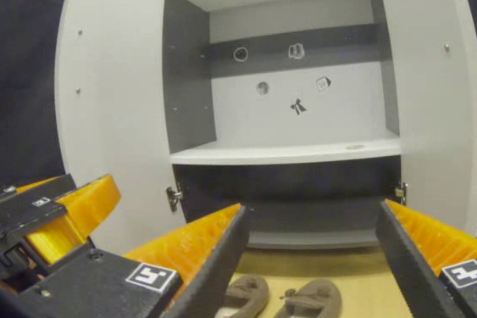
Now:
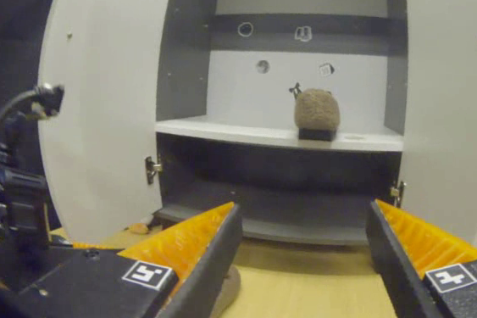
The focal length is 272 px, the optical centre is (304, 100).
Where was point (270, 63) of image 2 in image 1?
[269, 83]
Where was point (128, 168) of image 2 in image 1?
[151, 200]
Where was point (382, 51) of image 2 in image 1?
[374, 57]
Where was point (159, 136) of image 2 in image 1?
[175, 168]
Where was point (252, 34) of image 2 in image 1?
[247, 58]
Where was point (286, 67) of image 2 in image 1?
[285, 85]
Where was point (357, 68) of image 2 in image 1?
[352, 77]
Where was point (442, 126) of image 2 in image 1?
[429, 129]
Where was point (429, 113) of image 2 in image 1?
[418, 117]
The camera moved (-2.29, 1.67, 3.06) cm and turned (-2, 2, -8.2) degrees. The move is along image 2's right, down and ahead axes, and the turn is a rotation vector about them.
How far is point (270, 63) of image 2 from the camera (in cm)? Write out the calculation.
Match in image 1: (269, 83)
Lens distortion: too large to triangulate
Estimated depth ≈ 71.7 cm
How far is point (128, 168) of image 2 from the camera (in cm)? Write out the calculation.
Match in image 1: (151, 200)
Lens distortion: too large to triangulate
Estimated depth ≈ 36.1 cm
